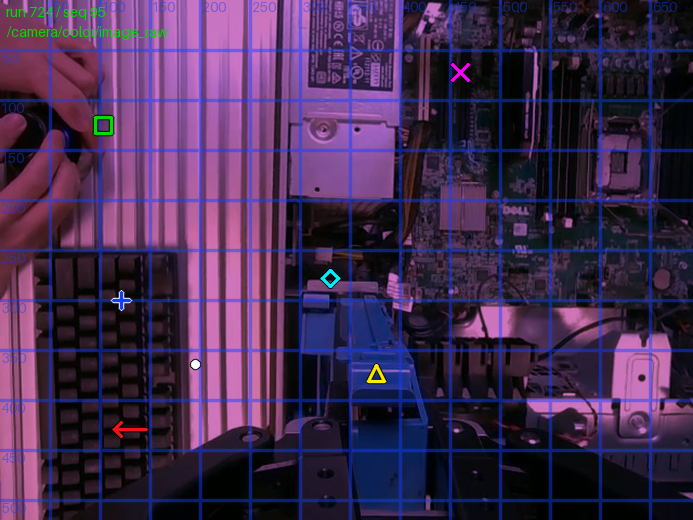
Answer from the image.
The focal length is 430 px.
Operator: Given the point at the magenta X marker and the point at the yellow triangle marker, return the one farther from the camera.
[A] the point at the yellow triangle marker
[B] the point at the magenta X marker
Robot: B
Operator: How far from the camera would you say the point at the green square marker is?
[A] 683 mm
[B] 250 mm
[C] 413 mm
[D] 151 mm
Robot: C
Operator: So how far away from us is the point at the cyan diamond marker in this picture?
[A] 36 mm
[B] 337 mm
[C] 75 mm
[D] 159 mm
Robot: B
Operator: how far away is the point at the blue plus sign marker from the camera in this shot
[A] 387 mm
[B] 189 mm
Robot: A
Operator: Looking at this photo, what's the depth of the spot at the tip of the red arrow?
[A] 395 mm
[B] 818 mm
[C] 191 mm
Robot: A
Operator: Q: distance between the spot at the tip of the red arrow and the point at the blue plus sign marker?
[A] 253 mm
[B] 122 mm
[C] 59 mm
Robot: B
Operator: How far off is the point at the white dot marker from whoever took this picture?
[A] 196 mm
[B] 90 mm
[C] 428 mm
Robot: C
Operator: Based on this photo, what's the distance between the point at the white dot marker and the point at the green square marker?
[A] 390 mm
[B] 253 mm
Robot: B
